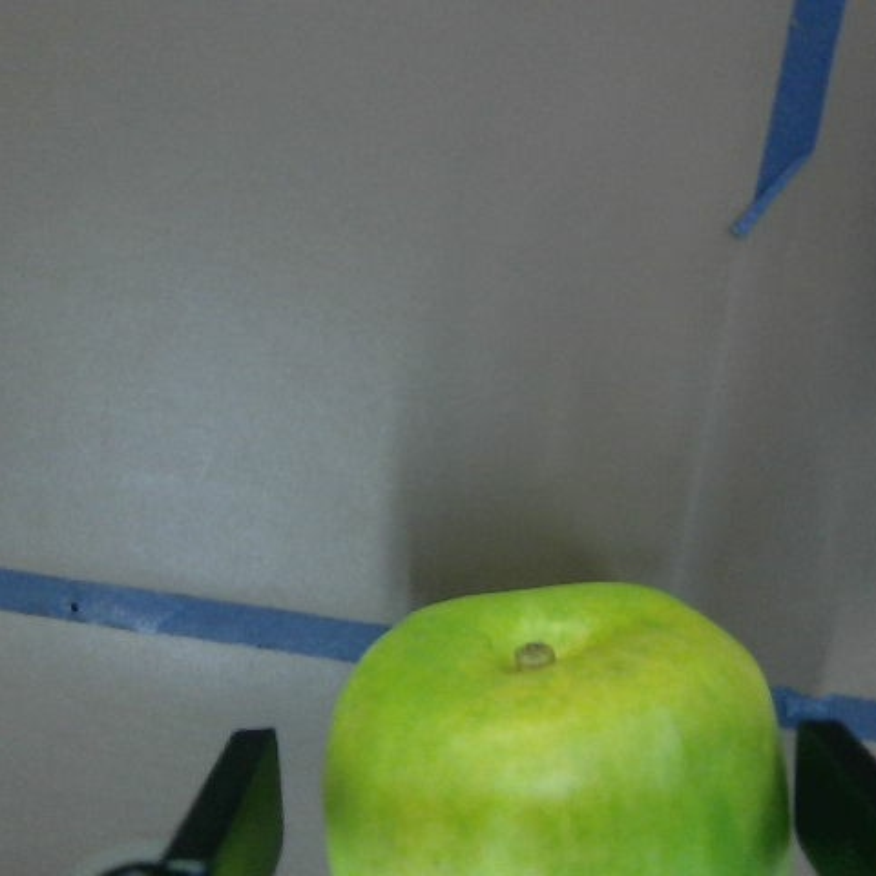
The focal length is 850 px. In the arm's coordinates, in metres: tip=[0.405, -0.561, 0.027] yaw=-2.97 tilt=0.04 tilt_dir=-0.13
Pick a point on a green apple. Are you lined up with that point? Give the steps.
Green apple: at (568, 729)
Where the gripper would land: (531, 743)
Gap right in the image ≈ 0.005 m
Gap up in the image ≈ 0.015 m
Image right, in the arm's axes = (cos(yaw), sin(yaw)) = (cos(-2.97), sin(-2.97)) = (-0.985, -0.171)
Image up, in the arm's axes = (-sin(yaw), cos(yaw)) = (0.171, -0.985)
Move = gap right * image right + gap up * image up = 0.005 * (-0.985, -0.171) + 0.015 * (0.171, -0.985) = (-0.002, -0.016) m
Target = tip + move = (0.405, -0.561) + (-0.002, -0.016) = (0.403, -0.577) m
Length of the move = sqrt((-0.002)^2 + (-0.016)^2) = 0.016 m
Lined up (within 0.02 m)? 0.016 < 0.02, so yes
